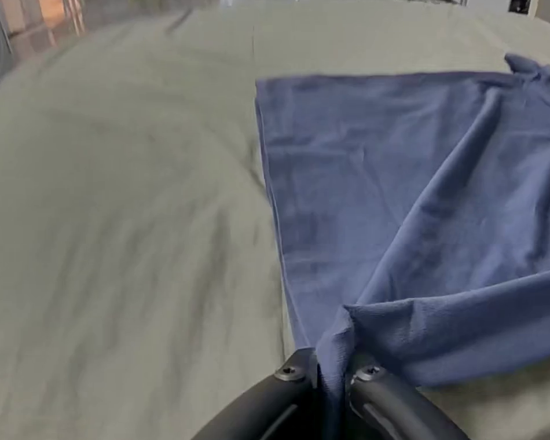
Q1. What's the additional depth of the spot at pixel x=200, y=261 compared with the spot at pixel x=134, y=399? [cm]
A1. 6.8

Q2. Estimate how far from the lens the spot at pixel x=120, y=47 is. [cm]
A2. 70.0

Q3. Check whether the distance from the camera to the spot at pixel x=536, y=420 is below 27 centimetres. (yes/no)
A3. yes

Q4. How far does the camera sit from the spot at pixel x=65, y=94? [cm]
A4. 54.2

Q5. Calculate the distance from the spot at pixel x=65, y=94 to the spot at pixel x=200, y=261. [cm]
A5. 53.8

Q6. So how far away from us is the spot at pixel x=333, y=6 in this picture? [cm]
A6. 80.2

Q7. Determine whether the spot at pixel x=311, y=205 is positioned at a distance of less than 10 centimetres from the camera. (yes/no)
A7. no

Q8. The spot at pixel x=536, y=420 from the spot at pixel x=333, y=6, distance? [cm]
A8. 99.7

